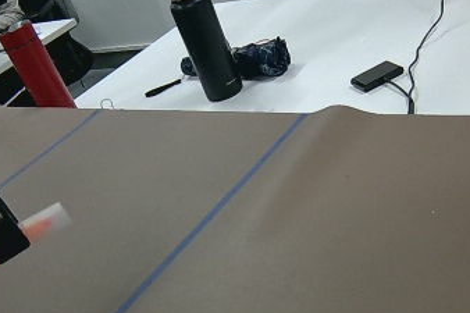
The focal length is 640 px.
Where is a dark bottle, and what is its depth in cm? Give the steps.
Pixel: (195, 17)
Opposite edges: (184, 41), (220, 27)
Span in the image = √((220 − 184)² + (41 − 27)²) = 39 px
Real span ≈ 6.7 cm
Depth = focal length × real span ÷ span in the image = 640 × 6.7 ÷ 39 = 109.9 cm
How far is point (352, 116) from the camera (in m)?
0.731
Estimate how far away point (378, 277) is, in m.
0.510
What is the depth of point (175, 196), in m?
0.717
